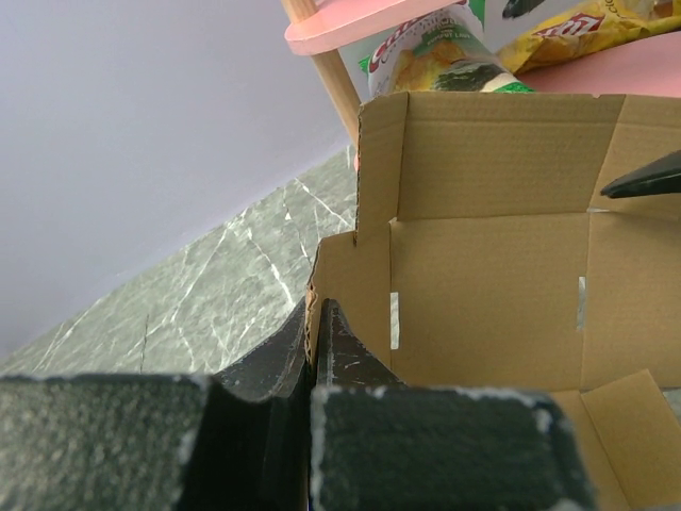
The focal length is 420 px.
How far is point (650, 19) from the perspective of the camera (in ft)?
1.491

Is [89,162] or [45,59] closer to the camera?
[45,59]

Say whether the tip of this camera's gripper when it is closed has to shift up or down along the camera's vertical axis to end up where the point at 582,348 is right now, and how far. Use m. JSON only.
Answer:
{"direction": "down", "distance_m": 0.030}

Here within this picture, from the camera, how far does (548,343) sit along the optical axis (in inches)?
8.62

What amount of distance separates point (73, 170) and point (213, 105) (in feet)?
0.661

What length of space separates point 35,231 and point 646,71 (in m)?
0.744

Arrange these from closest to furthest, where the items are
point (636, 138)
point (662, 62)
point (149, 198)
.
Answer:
point (636, 138) → point (662, 62) → point (149, 198)

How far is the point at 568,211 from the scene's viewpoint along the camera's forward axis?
0.659 ft

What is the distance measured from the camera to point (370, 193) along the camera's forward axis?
0.167m

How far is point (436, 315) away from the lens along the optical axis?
210mm

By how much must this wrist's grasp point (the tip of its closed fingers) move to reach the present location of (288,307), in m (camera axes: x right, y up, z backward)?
(-0.046, -0.033, -0.280)

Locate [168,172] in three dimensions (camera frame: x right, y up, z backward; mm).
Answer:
(-240, 120, -583)

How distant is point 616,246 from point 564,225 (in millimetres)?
28

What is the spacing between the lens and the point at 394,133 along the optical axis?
165mm

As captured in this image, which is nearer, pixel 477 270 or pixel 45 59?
pixel 477 270

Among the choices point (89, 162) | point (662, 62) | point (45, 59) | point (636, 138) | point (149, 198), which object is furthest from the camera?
point (149, 198)

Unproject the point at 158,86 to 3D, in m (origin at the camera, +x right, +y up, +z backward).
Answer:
(-0.229, 0.216, -0.522)

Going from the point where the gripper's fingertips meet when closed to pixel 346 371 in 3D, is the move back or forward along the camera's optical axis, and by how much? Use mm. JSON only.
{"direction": "back", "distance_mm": 66}

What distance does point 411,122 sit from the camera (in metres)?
0.171

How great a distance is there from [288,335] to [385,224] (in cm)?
9.6

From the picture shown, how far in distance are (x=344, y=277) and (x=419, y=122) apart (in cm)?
7.1

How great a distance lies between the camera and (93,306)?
62.9cm

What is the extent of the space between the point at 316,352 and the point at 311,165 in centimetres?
55.7

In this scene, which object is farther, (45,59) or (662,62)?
(45,59)

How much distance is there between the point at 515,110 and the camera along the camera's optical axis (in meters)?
0.173

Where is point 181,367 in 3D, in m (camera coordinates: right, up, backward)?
(-0.166, -0.116, -0.438)

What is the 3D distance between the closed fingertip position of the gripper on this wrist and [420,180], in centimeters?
7.6
